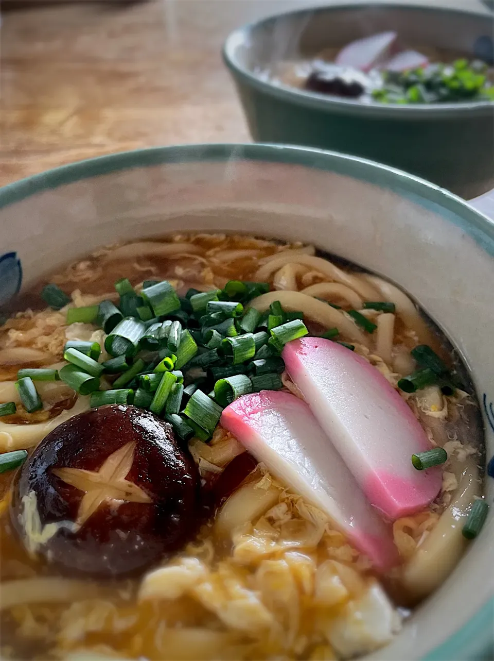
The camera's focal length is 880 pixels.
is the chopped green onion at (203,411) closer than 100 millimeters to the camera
Nope.
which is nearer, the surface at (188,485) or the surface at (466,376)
surface at (188,485)
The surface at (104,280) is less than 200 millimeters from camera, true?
Nope.
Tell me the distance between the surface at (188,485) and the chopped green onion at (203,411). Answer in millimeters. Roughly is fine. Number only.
23
